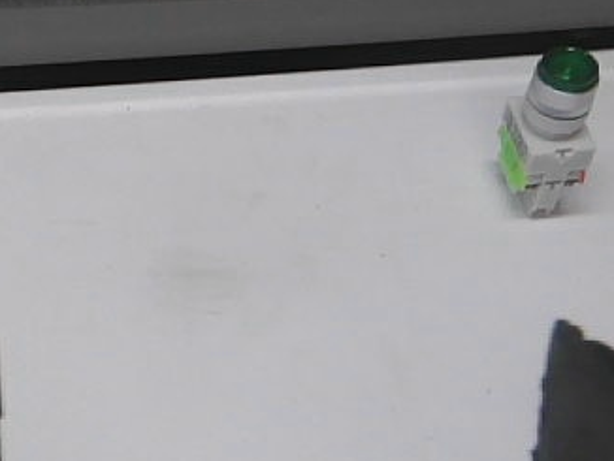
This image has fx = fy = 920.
> Tell me how far into the scene pixel 221,420 sits, measured from the camera. Report lengths in inches. Reply in plain English.
Seen from the camera, pixel 221,420 lies at a depth of 14.2 inches.
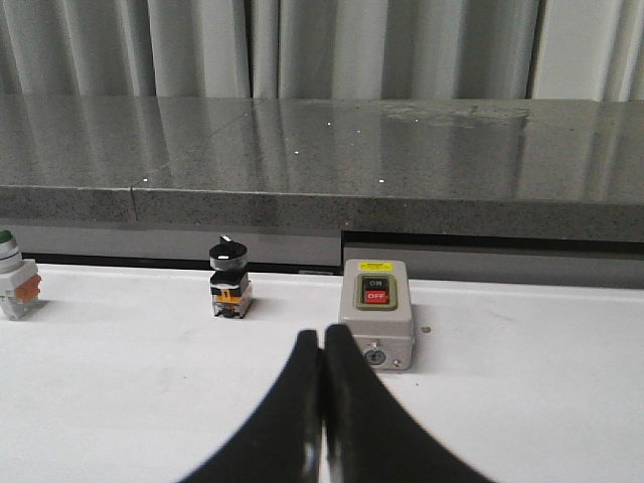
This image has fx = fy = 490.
> Tell me how far into the scene pixel 502,182 sits, measured from the camera. Report lengths in inches. Reply in plain English.
Seen from the camera, pixel 502,182 lies at a depth of 21.0 inches.
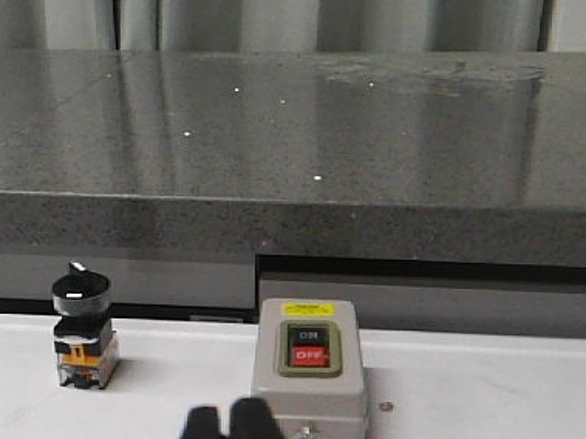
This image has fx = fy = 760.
> Tell me how far into the scene pixel 370,76 sits, measured from the camera. Report lengths in inches. Reply in plain English.
Seen from the camera, pixel 370,76 lies at a depth of 36.1 inches.
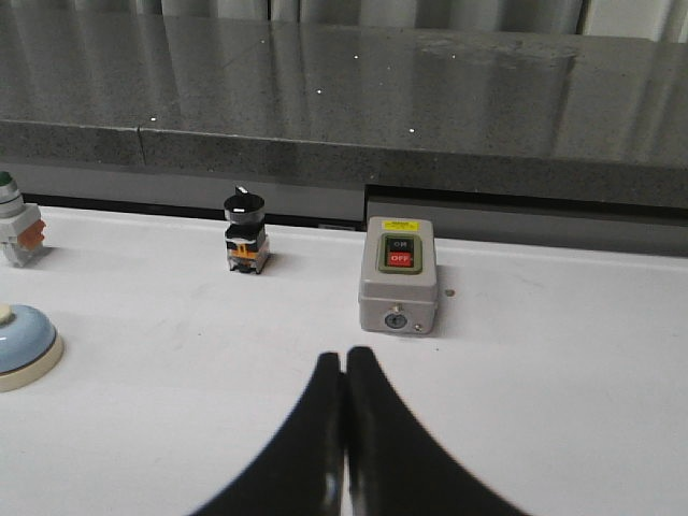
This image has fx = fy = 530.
> Tell me how far into the scene pixel 384,473 sits, measured from the camera. Report lengths in inches. Reply in plain English.
Seen from the camera, pixel 384,473 lies at a depth of 2.7 inches.
